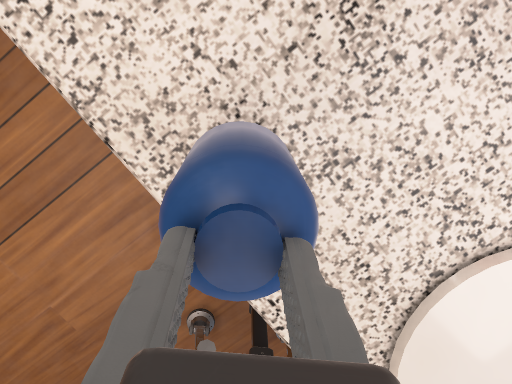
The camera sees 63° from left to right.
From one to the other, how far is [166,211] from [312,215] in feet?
0.197

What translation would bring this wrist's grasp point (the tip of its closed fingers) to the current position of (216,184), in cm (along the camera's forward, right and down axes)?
(-0.4, -0.8, -2.7)

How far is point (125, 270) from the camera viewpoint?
55.14 inches

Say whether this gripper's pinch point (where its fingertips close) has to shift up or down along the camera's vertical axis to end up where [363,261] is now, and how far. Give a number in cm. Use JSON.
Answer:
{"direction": "down", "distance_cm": 4.0}

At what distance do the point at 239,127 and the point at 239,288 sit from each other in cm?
9.9

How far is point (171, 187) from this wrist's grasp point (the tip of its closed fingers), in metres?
0.039

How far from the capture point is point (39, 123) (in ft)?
4.089

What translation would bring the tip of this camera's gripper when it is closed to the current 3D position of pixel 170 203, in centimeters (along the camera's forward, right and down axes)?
(0.2, -2.7, -1.9)

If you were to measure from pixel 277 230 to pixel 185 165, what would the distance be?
5.3 cm

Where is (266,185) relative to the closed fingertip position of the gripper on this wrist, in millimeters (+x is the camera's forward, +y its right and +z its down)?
(-3, 11, -26)

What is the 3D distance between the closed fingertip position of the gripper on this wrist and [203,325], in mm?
1345

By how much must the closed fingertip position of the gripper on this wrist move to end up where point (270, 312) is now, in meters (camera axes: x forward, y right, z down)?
(0.228, 0.021, 0.090)

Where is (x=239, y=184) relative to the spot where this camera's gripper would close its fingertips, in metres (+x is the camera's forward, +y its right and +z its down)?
(-0.004, 0.001, -0.027)

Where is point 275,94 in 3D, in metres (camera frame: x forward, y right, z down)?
(0.335, 0.016, -0.078)

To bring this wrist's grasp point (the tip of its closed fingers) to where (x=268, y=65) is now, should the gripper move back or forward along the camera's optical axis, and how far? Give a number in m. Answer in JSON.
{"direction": "forward", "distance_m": 0.161}

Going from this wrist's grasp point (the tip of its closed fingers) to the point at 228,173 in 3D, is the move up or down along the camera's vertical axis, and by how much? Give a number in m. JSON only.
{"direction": "up", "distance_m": 0.031}

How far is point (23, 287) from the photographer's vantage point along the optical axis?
1406 mm

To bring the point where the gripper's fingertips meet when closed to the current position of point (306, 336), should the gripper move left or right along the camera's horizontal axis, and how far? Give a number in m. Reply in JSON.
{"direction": "right", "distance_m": 0.020}

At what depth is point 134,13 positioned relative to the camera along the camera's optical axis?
0.314m

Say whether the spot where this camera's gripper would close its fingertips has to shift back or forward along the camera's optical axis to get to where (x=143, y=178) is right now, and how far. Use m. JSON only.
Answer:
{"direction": "forward", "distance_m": 0.186}
